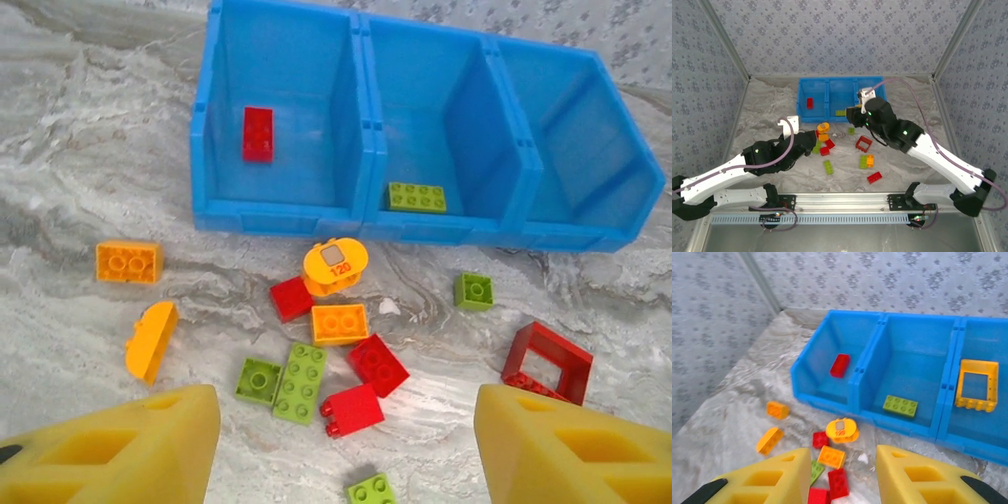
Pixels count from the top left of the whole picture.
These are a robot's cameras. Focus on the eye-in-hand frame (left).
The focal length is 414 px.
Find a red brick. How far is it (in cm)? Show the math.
Position in the image: (257, 134)
Edge pixels: (243, 135), (273, 135)
Span in the image = 273 - 243 = 30 px
Physical span ≈ 3.1 cm
Depth = focal length · physical span / span in the image = 414 · 3.1 / 30 = 42.8 cm
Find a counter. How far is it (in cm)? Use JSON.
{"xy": [94, 179], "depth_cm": 41.2}
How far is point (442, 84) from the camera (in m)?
0.518
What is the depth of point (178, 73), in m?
0.504
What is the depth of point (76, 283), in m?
0.359
